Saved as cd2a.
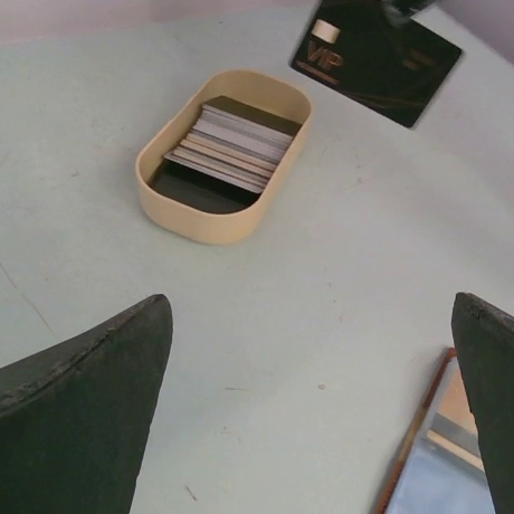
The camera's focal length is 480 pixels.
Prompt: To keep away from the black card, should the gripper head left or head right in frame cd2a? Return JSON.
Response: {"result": "left"}

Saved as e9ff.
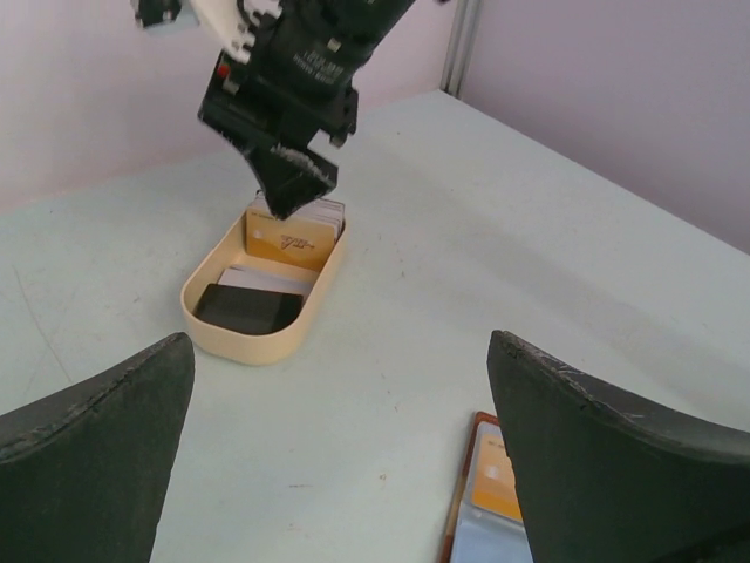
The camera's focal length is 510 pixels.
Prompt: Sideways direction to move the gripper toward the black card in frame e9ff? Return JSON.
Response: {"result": "left"}

